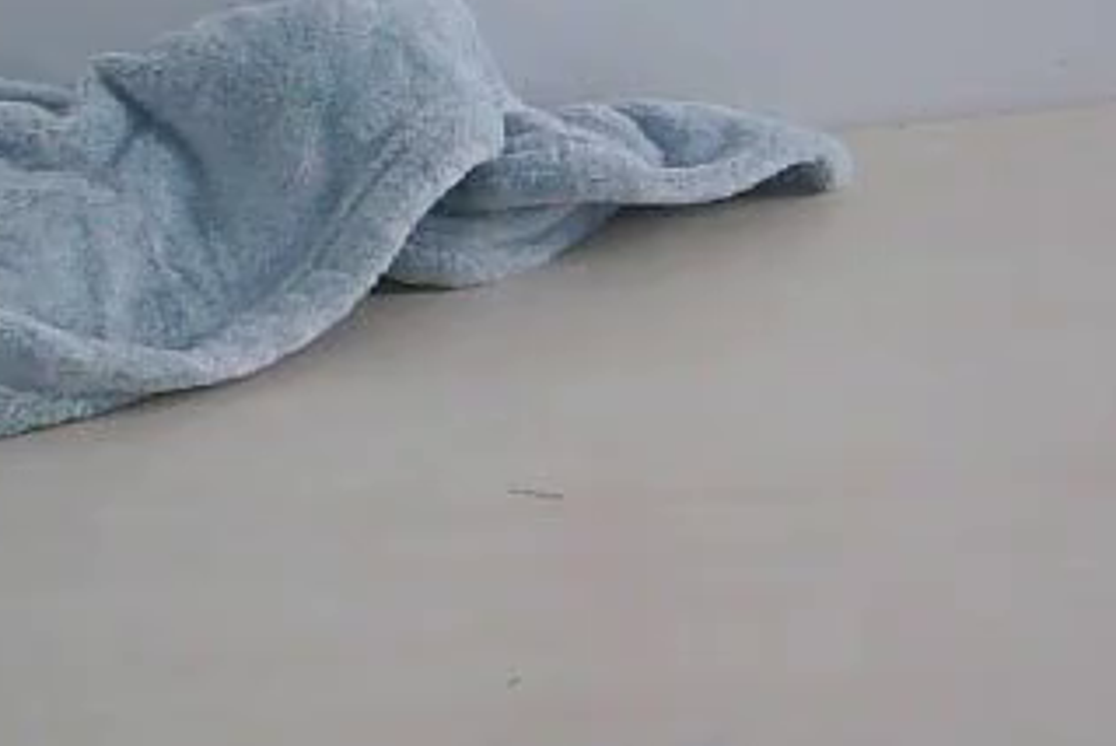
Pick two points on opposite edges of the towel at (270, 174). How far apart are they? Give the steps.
Physical size: about 12.1 cm
Opposite edges: (230, 8), (311, 345)
Size in the image = sqrt((311 - 230)^2 + (345 - 8)^2) = 347 px
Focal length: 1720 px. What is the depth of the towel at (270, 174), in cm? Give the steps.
Depth = focal length * physical size / size in the image = 1720 * 12.1 / 347 = 60.0 cm
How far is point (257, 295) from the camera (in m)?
0.589
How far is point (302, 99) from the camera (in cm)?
58.2
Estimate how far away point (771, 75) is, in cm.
67.0
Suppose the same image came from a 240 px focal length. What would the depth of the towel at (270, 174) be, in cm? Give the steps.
Depth = focal length * physical size / size in the image = 240 * 12.1 / 347 = 8.4 cm
